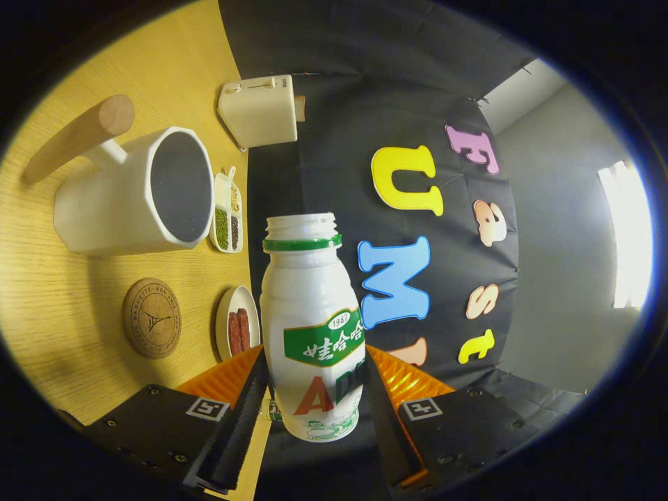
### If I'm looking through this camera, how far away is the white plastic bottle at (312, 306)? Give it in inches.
3.6in or so.

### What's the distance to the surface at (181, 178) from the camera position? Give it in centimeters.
Estimated at 13.0cm.

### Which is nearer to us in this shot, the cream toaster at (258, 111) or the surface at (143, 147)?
I'd say the surface at (143, 147).

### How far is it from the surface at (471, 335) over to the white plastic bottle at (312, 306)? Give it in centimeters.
Close to 100.3cm.

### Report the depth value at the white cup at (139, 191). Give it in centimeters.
That's 7.6cm.

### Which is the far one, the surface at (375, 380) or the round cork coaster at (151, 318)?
The round cork coaster at (151, 318), it's more distant.

